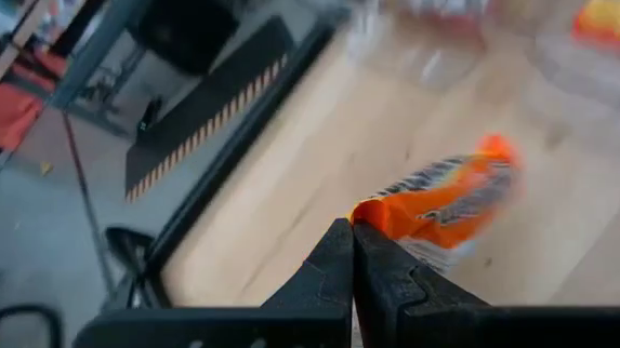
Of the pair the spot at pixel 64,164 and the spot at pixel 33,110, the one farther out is the spot at pixel 33,110.
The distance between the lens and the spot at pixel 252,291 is 0.32 meters.
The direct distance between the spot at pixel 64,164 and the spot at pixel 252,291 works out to 3.46 meters.
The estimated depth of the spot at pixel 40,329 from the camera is 2.13 meters.
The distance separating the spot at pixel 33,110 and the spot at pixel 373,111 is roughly 4.54 meters.
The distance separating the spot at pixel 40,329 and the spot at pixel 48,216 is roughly 1.03 meters.
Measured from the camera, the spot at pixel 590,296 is 0.18 meters away.
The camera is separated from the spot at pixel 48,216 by 2.83 meters.
